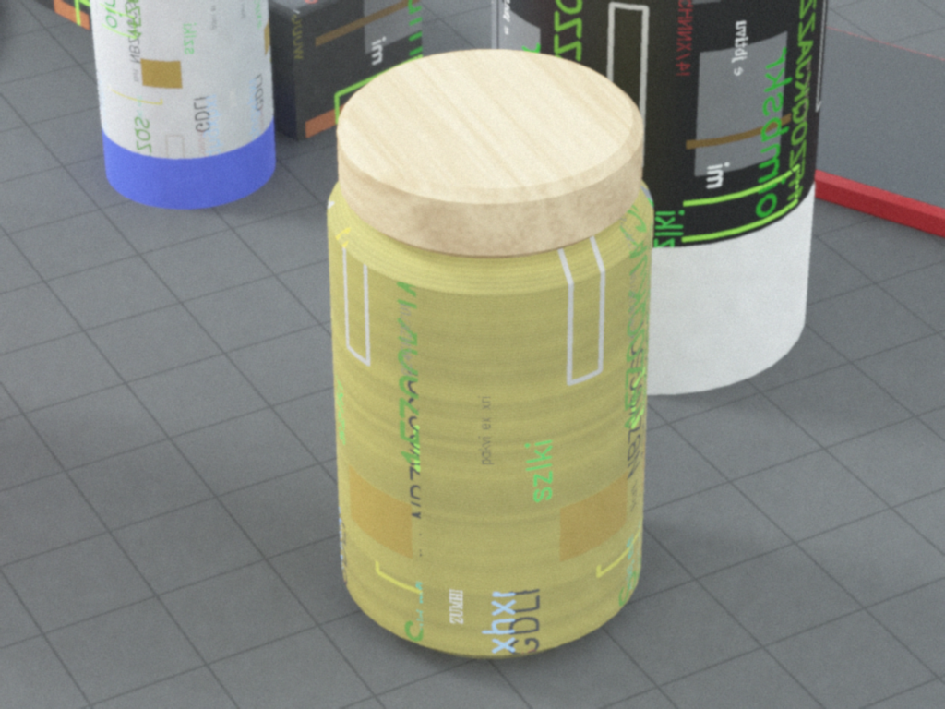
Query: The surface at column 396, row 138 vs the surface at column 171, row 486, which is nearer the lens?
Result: the surface at column 396, row 138
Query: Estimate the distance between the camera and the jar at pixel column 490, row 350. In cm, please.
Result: approximately 51.5 centimetres
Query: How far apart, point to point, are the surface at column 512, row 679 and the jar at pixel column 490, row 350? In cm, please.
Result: approximately 8.0 centimetres
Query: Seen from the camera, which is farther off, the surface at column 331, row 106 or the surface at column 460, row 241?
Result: the surface at column 331, row 106
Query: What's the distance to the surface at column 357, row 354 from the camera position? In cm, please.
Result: approximately 53.2 centimetres
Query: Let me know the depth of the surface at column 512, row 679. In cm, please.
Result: approximately 56.0 centimetres
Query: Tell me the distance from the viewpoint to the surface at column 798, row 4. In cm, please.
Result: approximately 60.1 centimetres
